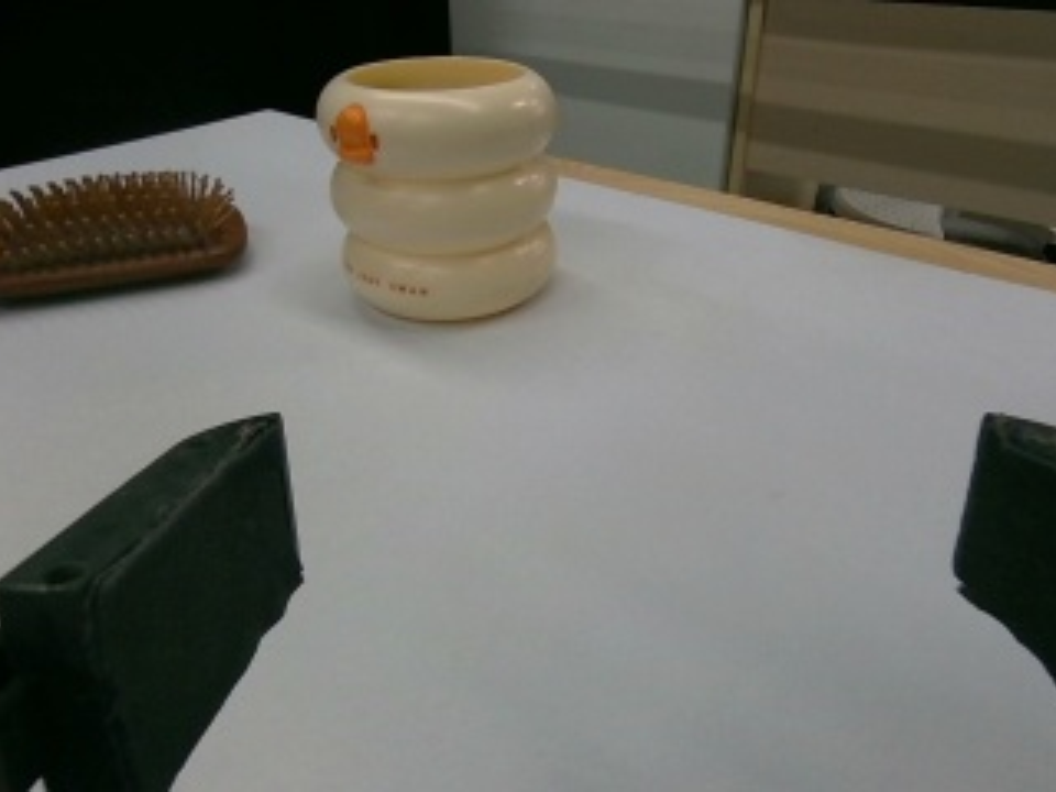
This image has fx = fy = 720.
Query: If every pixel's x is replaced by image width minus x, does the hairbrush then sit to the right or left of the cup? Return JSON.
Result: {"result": "right"}
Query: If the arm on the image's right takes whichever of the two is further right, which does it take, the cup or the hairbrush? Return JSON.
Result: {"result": "the cup"}
